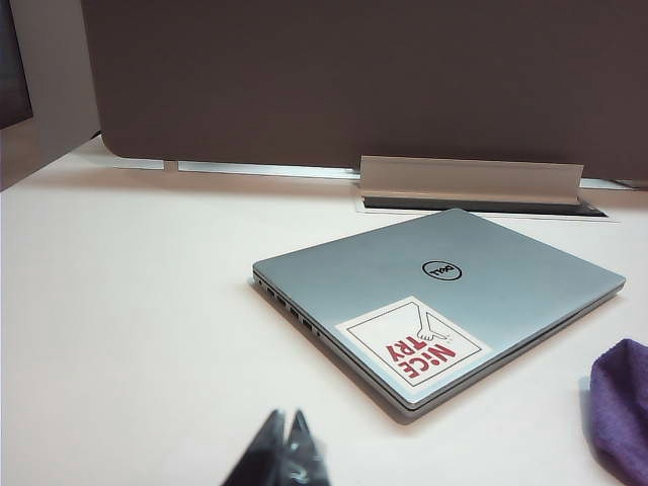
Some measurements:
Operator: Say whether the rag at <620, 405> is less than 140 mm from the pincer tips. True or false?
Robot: False.
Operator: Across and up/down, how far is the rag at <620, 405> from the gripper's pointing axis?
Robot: 208 mm right, 175 mm down.
